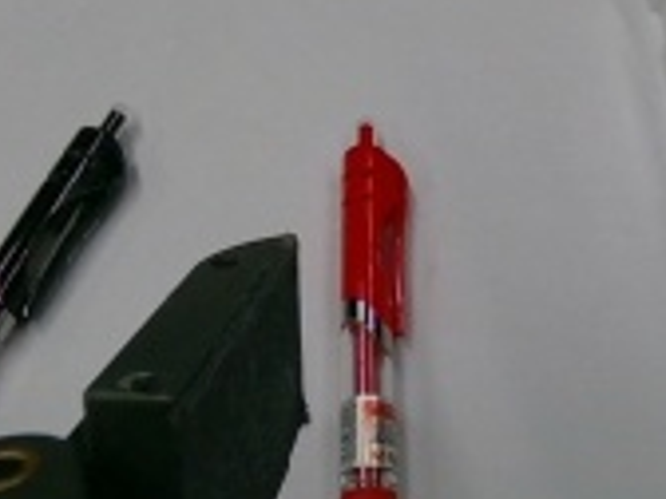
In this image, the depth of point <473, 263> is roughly 8.2 in.
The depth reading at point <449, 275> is 8.2 in.
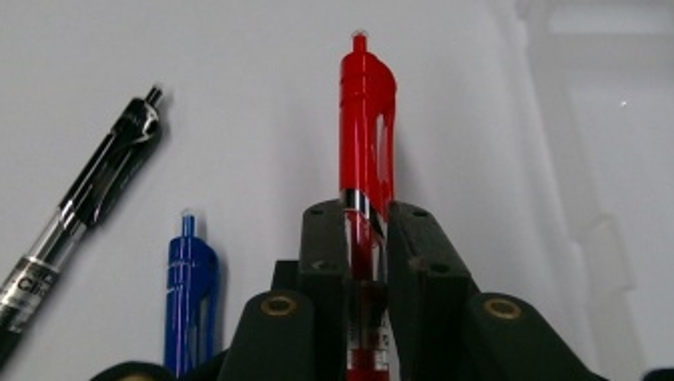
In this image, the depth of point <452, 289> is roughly 2.7 in.
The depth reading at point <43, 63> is 7.1 in.
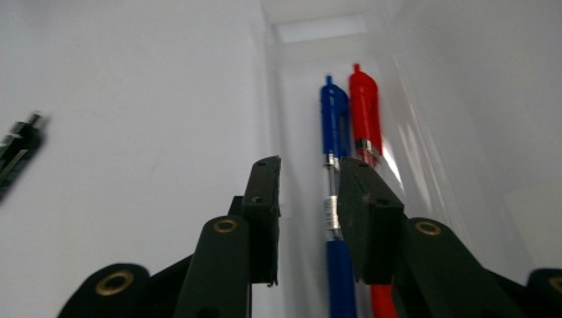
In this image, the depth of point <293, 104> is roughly 6.8 in.
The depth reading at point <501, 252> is 5.1 in.
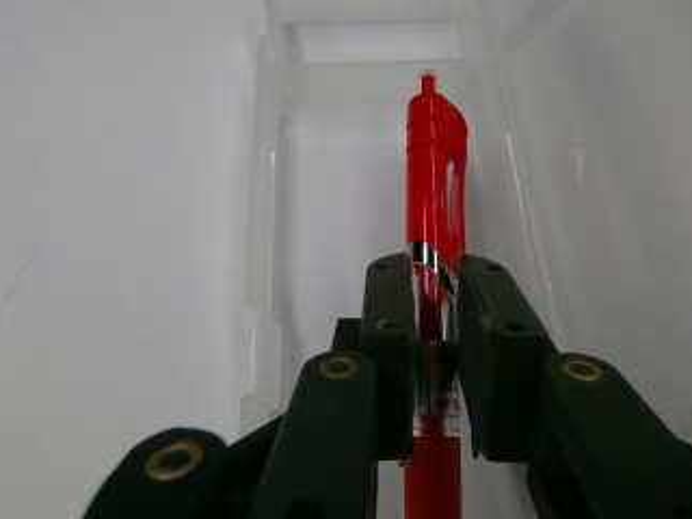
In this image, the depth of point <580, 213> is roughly 5.5 in.
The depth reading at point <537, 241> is 5.4 in.
